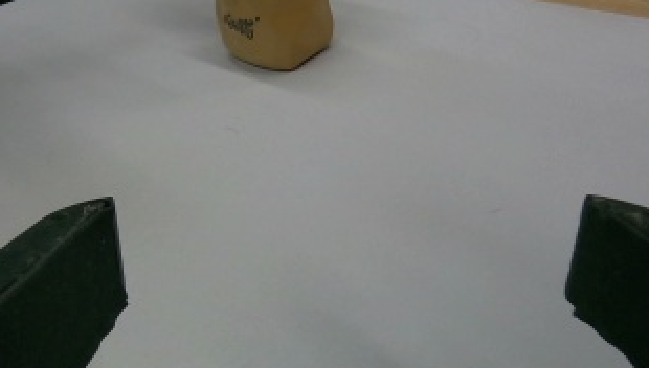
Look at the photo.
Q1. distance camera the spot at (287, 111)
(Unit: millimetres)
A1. About 279 millimetres.

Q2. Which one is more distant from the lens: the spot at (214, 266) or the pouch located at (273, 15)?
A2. That's the pouch located at (273, 15).

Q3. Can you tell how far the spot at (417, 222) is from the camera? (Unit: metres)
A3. The depth is 0.202 metres.

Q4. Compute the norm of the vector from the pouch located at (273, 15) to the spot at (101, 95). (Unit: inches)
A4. My estimate is 5.5 inches.

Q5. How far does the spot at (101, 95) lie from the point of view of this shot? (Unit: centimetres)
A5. It's about 32.2 centimetres away.

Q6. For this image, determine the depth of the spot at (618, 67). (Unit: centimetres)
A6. Looks like 27.6 centimetres.

